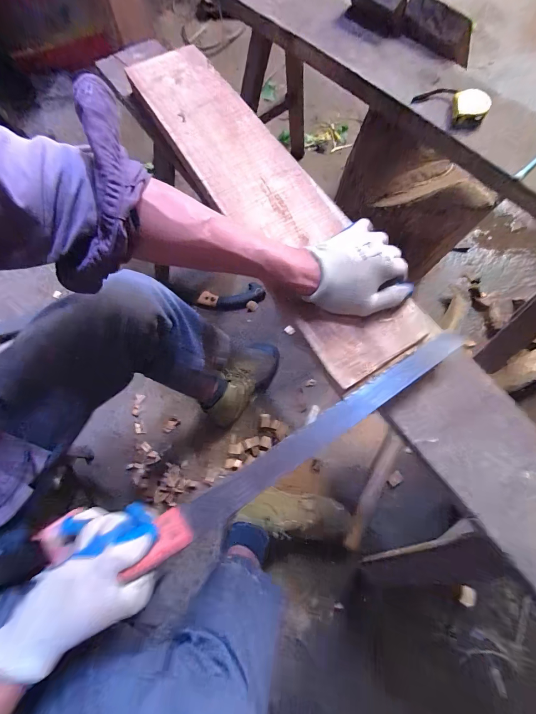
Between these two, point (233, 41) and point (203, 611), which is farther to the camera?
point (233, 41)

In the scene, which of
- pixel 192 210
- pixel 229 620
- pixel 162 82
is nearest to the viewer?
pixel 192 210

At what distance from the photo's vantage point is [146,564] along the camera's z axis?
0.921ft

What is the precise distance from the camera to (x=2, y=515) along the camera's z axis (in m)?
0.361

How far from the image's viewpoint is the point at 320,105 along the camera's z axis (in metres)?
1.223

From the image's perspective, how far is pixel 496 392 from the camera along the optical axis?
1.250 ft

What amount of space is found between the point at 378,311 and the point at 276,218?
0.629ft

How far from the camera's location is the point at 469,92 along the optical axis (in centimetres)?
52.7

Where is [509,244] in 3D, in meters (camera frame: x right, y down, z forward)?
(0.803, -0.376, 1.042)

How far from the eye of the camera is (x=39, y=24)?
88.4 centimetres

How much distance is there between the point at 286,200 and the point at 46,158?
0.286 metres

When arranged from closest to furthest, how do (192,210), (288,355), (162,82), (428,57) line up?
(192,210), (162,82), (428,57), (288,355)

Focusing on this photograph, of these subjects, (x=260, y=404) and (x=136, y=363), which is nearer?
(x=136, y=363)

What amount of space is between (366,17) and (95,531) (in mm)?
989

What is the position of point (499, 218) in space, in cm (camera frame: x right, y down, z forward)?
(79.3, -47.6, 107.6)

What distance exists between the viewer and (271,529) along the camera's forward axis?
635 millimetres

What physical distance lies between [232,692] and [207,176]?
2.095 feet

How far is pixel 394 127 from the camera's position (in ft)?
1.935

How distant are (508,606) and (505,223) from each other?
1109mm

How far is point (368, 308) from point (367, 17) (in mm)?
697

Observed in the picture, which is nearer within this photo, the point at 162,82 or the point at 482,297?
the point at 162,82

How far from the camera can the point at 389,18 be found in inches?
23.91

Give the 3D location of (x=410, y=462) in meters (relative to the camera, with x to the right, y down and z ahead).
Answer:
(0.363, 0.270, 0.797)
